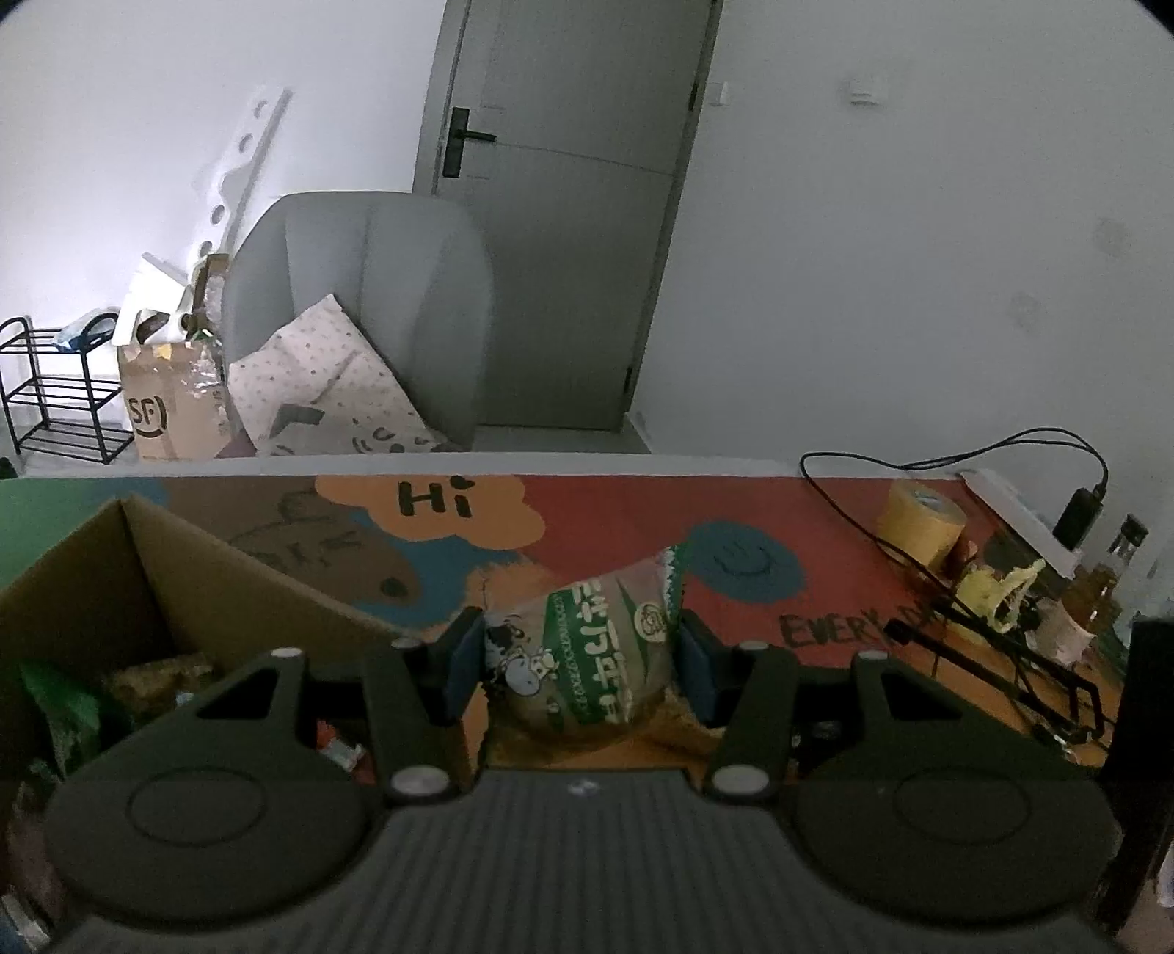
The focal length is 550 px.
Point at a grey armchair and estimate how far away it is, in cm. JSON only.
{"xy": [405, 263], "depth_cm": 84.4}
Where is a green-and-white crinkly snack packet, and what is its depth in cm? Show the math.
Pixel: (580, 664)
Edges: (491, 697), (674, 630)
Span in the image = √((674 − 491)² + (697 − 630)²) = 195 px
Real span ≈ 4.8 cm
Depth = focal length × real span / span in the image = 550 × 4.8 / 195 = 13.5 cm
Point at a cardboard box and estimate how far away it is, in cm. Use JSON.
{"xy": [136, 588], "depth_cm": 17.0}
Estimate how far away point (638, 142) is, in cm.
153.1
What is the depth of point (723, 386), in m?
1.471
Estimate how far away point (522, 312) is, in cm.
178.7
